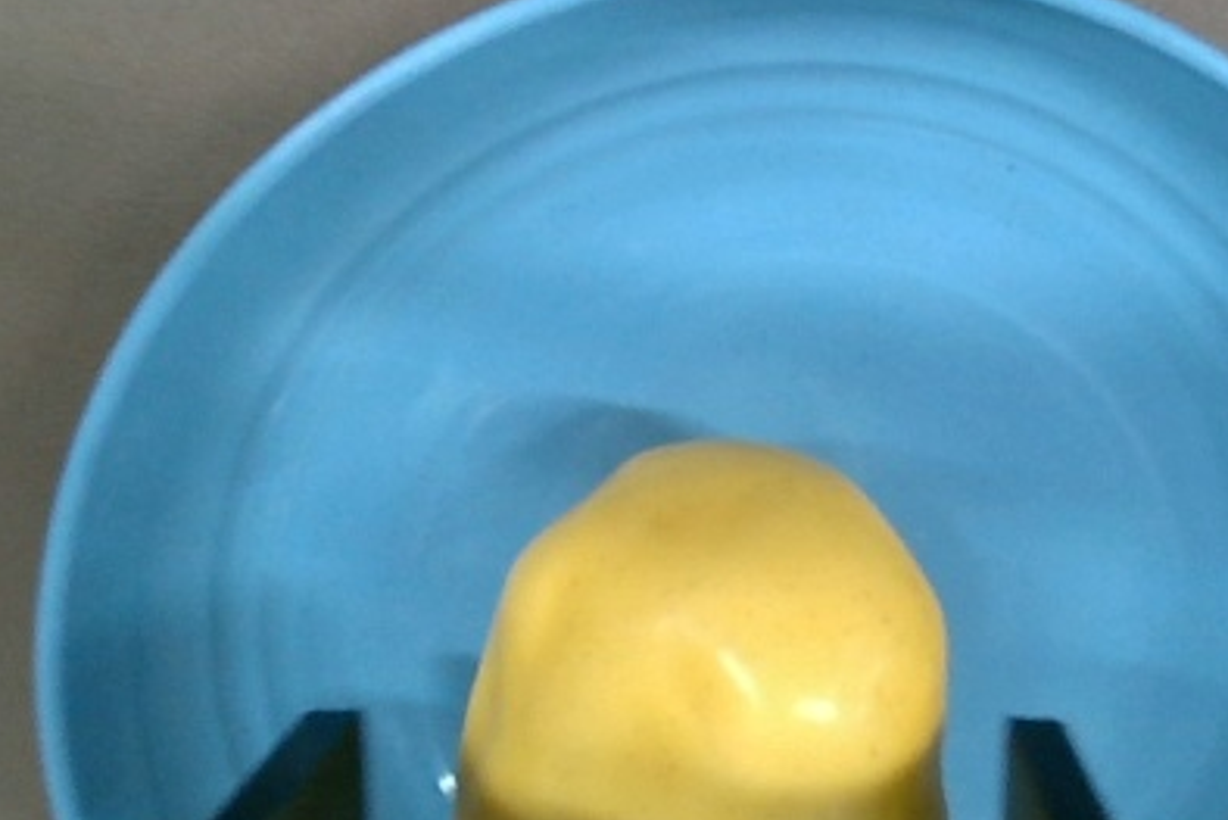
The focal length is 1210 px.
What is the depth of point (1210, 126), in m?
0.153
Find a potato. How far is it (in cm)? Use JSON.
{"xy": [705, 765], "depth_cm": 12.9}
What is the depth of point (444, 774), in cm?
17.2
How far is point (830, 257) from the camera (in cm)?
16.3
